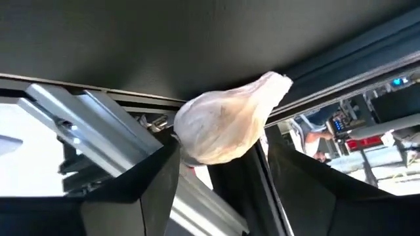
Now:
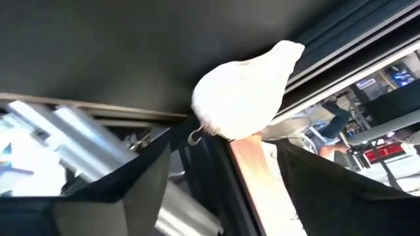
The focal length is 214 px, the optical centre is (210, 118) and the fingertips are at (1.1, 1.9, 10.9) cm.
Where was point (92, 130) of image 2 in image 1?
[116, 118]
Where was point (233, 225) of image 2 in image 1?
[261, 226]
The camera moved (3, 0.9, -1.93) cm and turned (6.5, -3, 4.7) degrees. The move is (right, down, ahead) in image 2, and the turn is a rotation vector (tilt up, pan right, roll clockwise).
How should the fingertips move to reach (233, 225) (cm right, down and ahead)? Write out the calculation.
In image 1: (261, 226)
Lens distortion: small
Without the rotation = (261, 226) rotated by (-6.5, 3, -4.7) degrees = (287, 255)
Shift in x = 287 - 233 = 54 px
Pixels from centre = 287 - 210 = 77 px
Depth = (focal length * move right - pixels from centre * move ahead) / shift = (214 * 3 - 77 * (-1.93)) / 54 = (642 - (-148.61)) / 54 = 790.61 / 54 = 14.6 cm
Right of the camera = (x - centre x) * depth / focal length = (233 - 210) * 14.6 / 214 = 1.6 cm
Down from the camera = (y - centre y) * depth / focal length = (225 - 118) * 14.6 / 214 = 7.3 cm
Offset = (right, down, depth) - fingertips = (1.6, 7.3, 14.6) - (1.1, 1.9, 10.9) = (0.5, 5.4, 3.7) cm
Between the fingers? no
